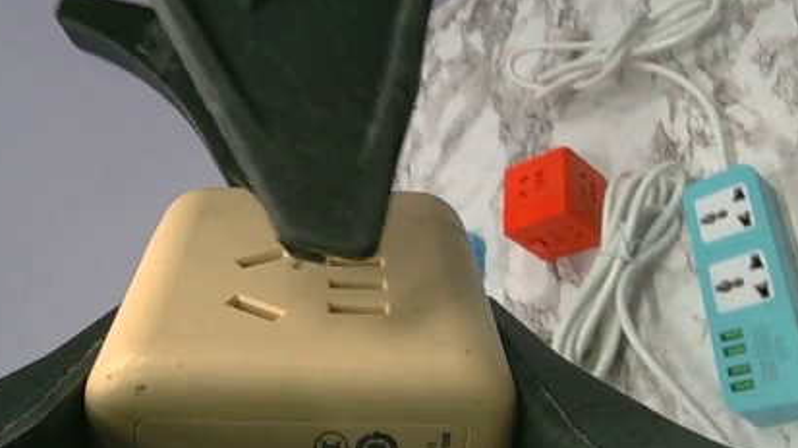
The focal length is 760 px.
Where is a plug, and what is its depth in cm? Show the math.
Position in the image: (267, 389)
Opposite edges: (89, 420), (511, 420)
Apparent span = 511 − 89 = 422 px
Real span ≈ 5.3 cm
Depth = focal length × real span ÷ apparent span = 760 × 5.3 ÷ 422 = 9.5 cm
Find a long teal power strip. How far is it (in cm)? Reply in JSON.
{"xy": [764, 331], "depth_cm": 43.2}
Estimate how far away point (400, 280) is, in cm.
10.9
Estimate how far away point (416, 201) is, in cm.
13.2
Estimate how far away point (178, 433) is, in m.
0.094
